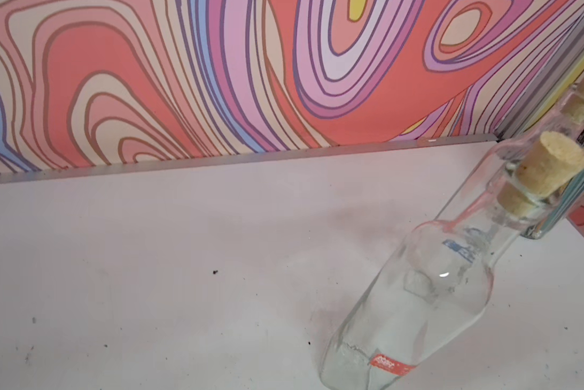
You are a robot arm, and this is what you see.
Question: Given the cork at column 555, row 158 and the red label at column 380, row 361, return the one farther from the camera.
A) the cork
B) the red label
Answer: B) the red label

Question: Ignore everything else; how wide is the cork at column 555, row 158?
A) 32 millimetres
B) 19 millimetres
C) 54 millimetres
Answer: B) 19 millimetres

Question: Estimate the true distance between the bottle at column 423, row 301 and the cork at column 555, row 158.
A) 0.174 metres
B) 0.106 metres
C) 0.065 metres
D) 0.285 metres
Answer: B) 0.106 metres

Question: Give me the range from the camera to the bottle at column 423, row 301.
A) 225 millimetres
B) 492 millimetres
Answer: A) 225 millimetres

